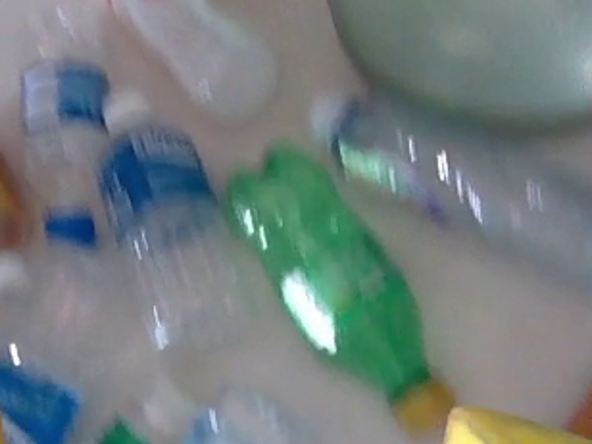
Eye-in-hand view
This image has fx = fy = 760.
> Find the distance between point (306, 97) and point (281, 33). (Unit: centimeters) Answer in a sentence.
The real-world distance between point (306, 97) and point (281, 33) is approximately 5.2 centimeters.
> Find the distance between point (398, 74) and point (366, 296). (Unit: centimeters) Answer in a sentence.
The real-world distance between point (398, 74) and point (366, 296) is approximately 12.2 centimeters.
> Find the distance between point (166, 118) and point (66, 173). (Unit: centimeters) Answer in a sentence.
The real-world distance between point (166, 118) and point (66, 173) is approximately 8.1 centimeters.
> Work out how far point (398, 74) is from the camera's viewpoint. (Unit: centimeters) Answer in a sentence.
From the viewpoint of this photo, point (398, 74) is 40.6 centimeters away.
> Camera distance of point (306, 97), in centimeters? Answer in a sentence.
The estimated depth of point (306, 97) from the camera is 47.6 centimeters.
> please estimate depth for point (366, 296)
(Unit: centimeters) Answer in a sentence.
The range from the camera to point (366, 296) is 37.1 centimeters.
